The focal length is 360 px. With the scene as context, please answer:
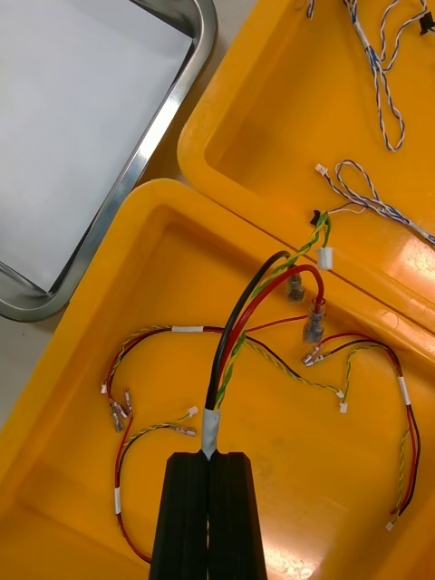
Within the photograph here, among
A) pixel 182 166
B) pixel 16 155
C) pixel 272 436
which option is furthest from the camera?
pixel 272 436

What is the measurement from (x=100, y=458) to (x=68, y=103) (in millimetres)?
276

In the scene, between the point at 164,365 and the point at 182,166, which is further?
the point at 164,365

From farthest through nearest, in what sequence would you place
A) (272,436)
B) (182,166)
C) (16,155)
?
(272,436) > (16,155) > (182,166)

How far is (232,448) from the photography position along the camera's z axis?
290mm

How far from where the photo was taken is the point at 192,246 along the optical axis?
0.891 ft

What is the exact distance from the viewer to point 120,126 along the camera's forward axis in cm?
26.0

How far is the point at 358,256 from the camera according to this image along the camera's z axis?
27.3 cm

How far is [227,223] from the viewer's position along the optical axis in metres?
0.206

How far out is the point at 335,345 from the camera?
28.0 cm

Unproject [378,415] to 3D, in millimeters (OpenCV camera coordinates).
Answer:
(137, 102, 288)

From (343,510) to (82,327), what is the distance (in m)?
0.263

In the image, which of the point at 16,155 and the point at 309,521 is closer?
the point at 16,155

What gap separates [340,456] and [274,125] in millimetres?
266

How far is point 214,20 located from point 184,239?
143 mm

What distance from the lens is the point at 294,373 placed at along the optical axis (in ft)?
0.924

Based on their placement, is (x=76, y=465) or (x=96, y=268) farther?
(x=76, y=465)

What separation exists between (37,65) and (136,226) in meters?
0.157

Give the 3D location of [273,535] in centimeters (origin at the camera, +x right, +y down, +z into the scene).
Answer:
(5.4, 20.8, 29.9)

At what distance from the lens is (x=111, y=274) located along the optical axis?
0.209 meters

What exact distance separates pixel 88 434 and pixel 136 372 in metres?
0.066

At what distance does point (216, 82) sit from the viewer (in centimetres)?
19.7

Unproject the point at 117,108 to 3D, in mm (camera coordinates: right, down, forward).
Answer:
(-67, -132, 259)
